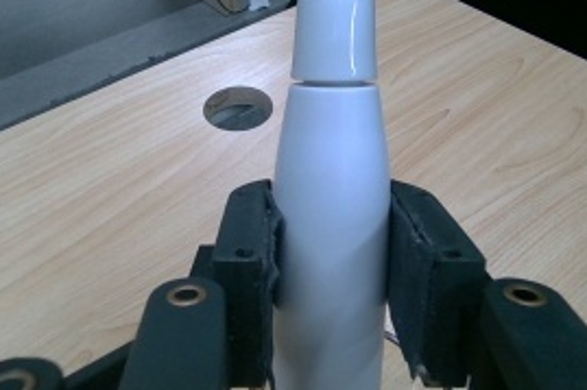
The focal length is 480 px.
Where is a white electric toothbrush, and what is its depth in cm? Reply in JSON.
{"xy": [332, 162], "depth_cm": 8.9}
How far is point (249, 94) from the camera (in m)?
0.35
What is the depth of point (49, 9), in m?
1.63
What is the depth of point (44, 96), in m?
1.32
